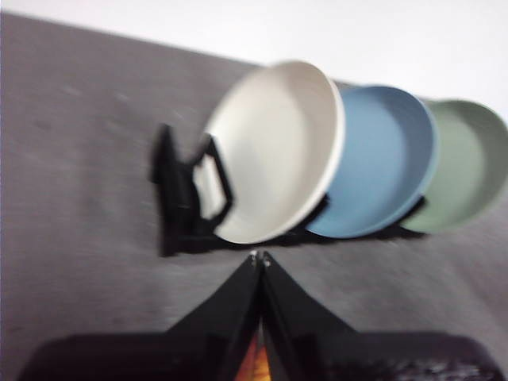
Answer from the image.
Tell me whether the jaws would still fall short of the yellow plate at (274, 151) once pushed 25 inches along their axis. no
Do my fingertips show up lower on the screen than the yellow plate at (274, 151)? yes
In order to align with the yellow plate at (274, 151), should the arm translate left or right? right
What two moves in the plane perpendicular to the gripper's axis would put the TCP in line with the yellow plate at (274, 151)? right by 0.6 inches; down by 1.0 inches
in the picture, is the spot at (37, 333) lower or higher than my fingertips lower
